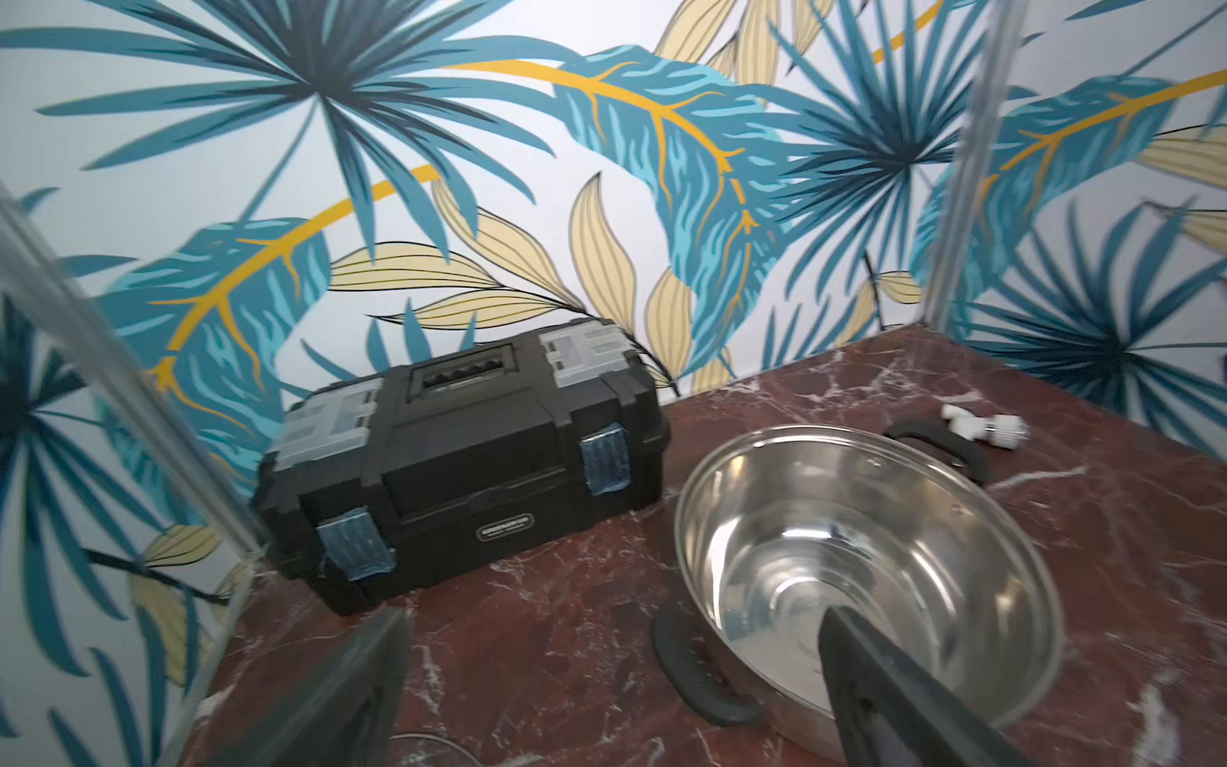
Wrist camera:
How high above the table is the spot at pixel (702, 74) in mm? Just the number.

421

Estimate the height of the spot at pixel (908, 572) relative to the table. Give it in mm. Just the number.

19

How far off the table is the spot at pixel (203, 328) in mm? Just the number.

262

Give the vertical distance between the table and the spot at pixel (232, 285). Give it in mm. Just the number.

299

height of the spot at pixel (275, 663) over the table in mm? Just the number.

0

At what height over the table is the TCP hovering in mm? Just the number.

326

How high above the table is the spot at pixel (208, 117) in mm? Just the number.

448

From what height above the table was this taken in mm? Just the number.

419

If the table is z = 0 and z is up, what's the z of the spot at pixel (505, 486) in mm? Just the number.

112

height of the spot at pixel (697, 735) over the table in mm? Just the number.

0

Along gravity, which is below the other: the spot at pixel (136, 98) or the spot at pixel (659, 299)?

spot at pixel (659, 299)

